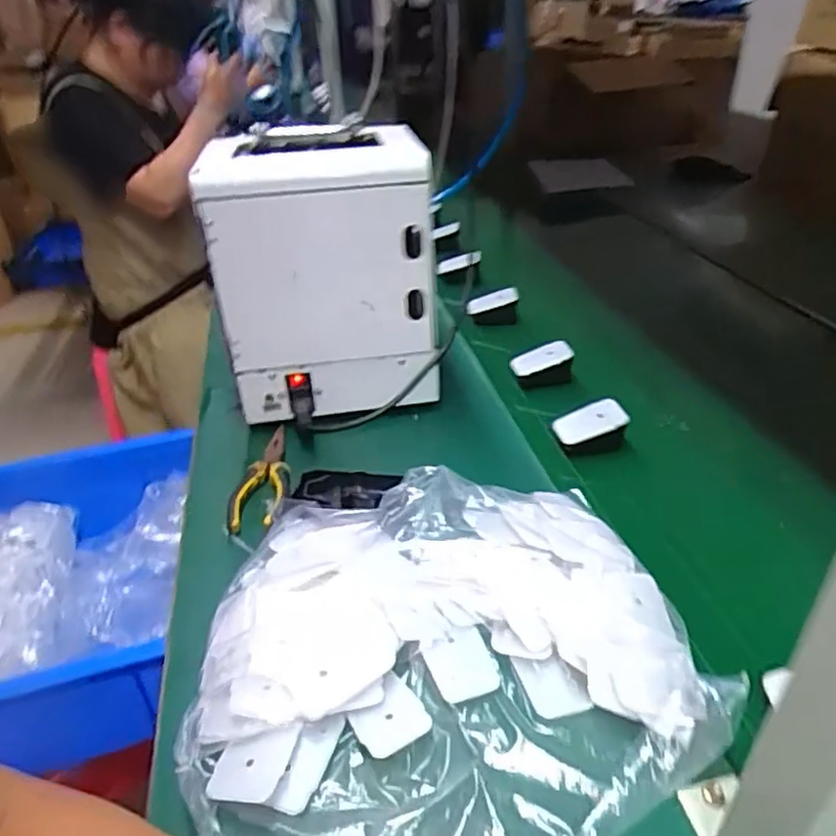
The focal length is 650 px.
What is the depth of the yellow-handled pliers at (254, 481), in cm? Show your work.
Edge pixels: (284, 439), (227, 534)
True size across the line of sight ≈ 10.7 cm
Apparent size = √((284 - 227)² + (534 - 439)²) = 111 px
Distance from the camera = focal length × true size / apparent size = 650 × 10.7 / 111 = 62.7 cm
